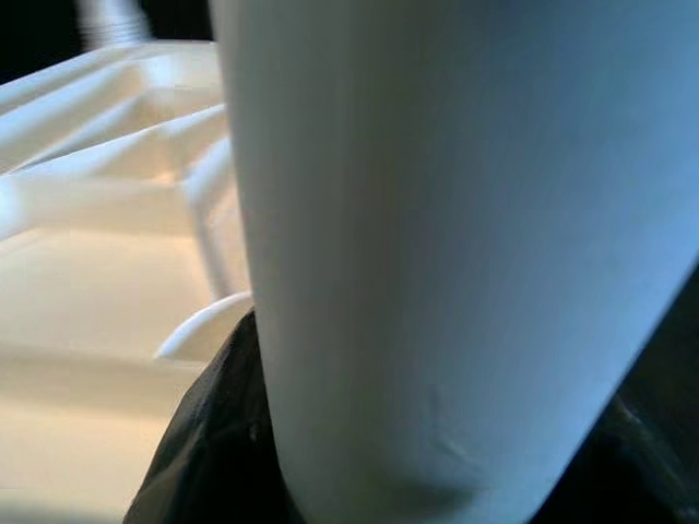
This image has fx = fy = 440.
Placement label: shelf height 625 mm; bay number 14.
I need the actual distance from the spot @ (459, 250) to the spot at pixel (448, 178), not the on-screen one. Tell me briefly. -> Close to 8 mm.
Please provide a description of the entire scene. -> A smooth, white, tapered object fills much of the view at close range, with dark, crinkled material on either side of its lower end. To the left is a cream-coloured structure with raised dividers and recessed sections. The background at the top left is black, with a blurred, ridged white object standing in front of it.
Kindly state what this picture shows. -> The picture shows a close view of a large, pale, tapered object in front of a cream-coloured, compartmented structure, with dark material around its lower end.
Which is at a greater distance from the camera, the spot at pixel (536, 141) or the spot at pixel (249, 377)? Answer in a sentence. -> The spot at pixel (249, 377) is further.
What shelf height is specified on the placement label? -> The specified shelf height is 625 mm.
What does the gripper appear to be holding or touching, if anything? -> A smooth, white, tapered object
